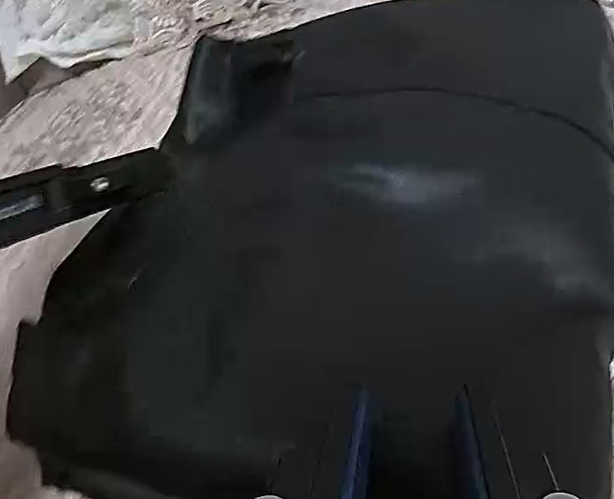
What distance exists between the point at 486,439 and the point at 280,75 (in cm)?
17.5

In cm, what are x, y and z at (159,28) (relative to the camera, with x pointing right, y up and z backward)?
(-17.6, 24.9, -59.0)

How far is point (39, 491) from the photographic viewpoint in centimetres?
20.3

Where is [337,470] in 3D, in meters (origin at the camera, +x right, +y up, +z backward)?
(0.004, -0.036, -0.088)

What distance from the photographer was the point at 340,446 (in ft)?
0.307

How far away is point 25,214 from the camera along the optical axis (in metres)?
0.146

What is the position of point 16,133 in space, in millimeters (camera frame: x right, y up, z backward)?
(-344, 132, -579)

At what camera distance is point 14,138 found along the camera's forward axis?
1.857 ft

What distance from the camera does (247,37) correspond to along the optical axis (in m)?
0.508

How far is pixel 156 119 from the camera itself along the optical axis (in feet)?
1.383

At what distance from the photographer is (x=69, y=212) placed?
0.159m

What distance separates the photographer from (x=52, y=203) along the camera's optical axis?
6.04 inches

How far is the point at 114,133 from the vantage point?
0.436 meters
